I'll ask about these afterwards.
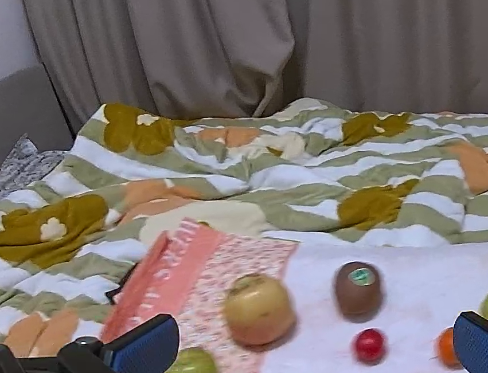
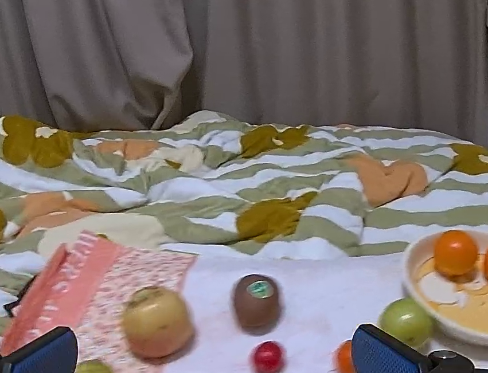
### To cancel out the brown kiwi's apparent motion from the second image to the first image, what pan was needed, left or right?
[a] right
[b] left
[a] right

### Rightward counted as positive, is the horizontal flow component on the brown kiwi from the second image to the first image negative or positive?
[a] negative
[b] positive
[b] positive

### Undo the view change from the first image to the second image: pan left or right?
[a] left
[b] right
[a] left

